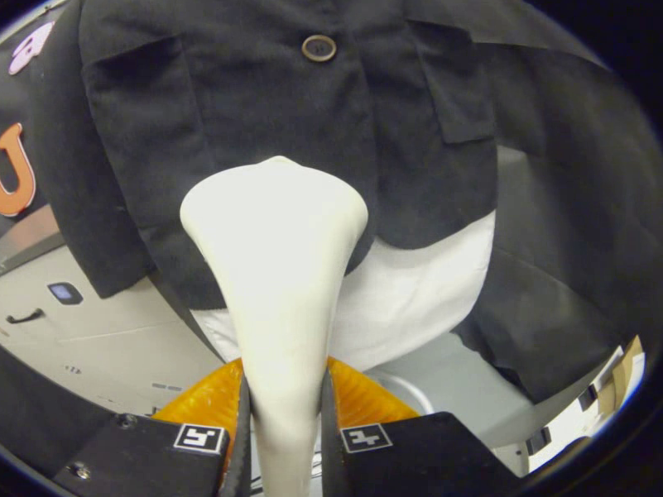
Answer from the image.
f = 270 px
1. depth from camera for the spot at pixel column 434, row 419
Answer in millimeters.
66 millimeters
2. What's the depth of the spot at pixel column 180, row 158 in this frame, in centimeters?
13.9 centimeters
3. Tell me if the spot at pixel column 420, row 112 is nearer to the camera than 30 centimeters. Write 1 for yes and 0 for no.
1
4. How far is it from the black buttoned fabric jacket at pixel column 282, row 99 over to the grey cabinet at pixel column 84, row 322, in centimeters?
37.6 centimeters
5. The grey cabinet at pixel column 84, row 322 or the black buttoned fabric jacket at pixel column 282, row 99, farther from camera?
the grey cabinet
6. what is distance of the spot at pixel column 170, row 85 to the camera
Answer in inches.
4.5 inches
